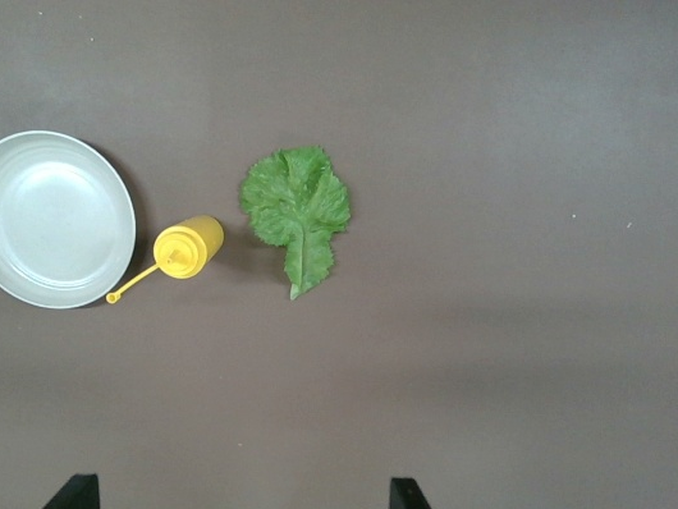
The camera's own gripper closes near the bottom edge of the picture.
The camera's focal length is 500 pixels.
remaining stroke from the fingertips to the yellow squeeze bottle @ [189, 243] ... 27.6 cm
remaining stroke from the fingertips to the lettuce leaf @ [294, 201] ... 40.2 cm
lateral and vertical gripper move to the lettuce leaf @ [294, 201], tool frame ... 2.9 cm right, then 13.3 cm up
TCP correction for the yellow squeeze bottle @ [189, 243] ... 6.6 cm left, then 8.5 cm up
